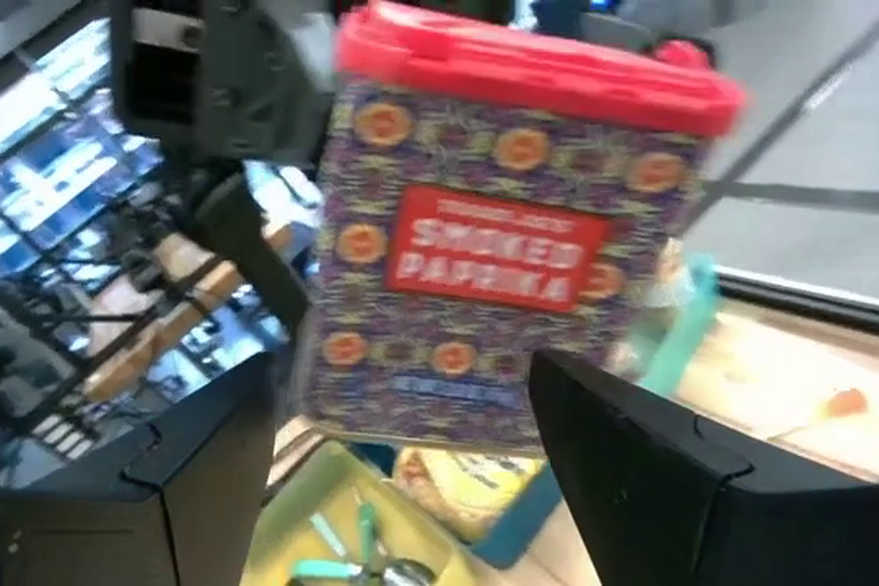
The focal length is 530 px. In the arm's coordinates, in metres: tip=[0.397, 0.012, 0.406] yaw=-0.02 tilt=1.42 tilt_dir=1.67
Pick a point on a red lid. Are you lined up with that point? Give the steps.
Red lid: at (412, 48)
Where the gripper would land, going straight down: (416, 378)
Gap right in the image ≈ 0.034 m
Gap up in the image ≈ 0.001 m
Image right, in the arm's axes = (cos(yaw), sin(yaw)) = (cos(-0.02), sin(-0.02)) = (1.000, -0.020)
Image up, in the arm's axes = (-sin(yaw), cos(yaw)) = (0.020, 1.000)
Move = gap right · image right + gap up · image up = 0.034 · (1.000, -0.020) + 0.001 · (0.020, 1.000) = (0.034, 0.000) m
Goal = tip + move = (0.397, 0.012) + (0.034, 0.000) = (0.431, 0.012) m
Distance to move = √(0.034² + 0.000²) = 0.034 m
Lined up (within 0.02 m)? 0.034 ≥ 0.02, so no
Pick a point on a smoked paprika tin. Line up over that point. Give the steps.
Smoked paprika tin: at (518, 139)
Where the gripper would land, going straight down: (416, 378)
Gap right in the image ≈ 0.040 m
Gap up in the image ≈ -0.001 m
Image right, in the arm's axes = (cos(yaw), sin(yaw)) = (cos(-0.02), sin(-0.02)) = (1.000, -0.020)
Image up, in the arm's axes = (-sin(yaw), cos(yaw)) = (0.020, 1.000)
Move = gap right · image right + gap up · image up = 0.040 · (1.000, -0.020) + (-0.001) · (0.020, 1.000) = (0.040, -0.002) m
Goal = tip + move = (0.397, 0.012) + (0.040, -0.002) = (0.437, 0.010) m
Distance to move = √(0.040² + (-0.002)²) = 0.040 m
Lined up to begin with (within 0.02 m)? 0.040 ≥ 0.02, so no
